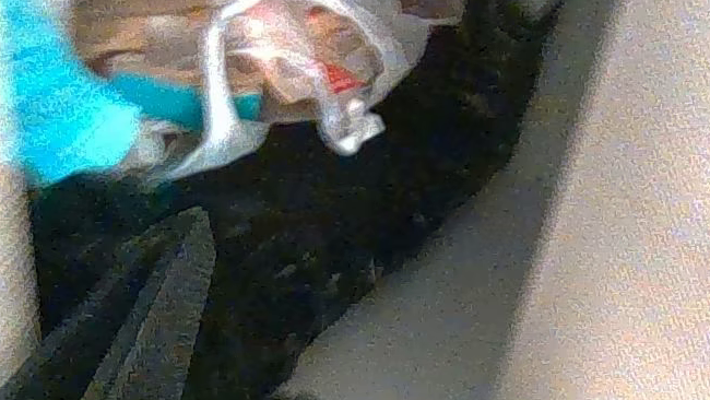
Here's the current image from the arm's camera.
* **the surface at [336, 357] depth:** 0.307 m.
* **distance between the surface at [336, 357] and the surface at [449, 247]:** 0.092 m.
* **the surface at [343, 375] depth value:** 0.299 m.
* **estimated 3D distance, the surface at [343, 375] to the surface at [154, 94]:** 0.135 m.
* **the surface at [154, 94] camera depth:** 0.281 m.
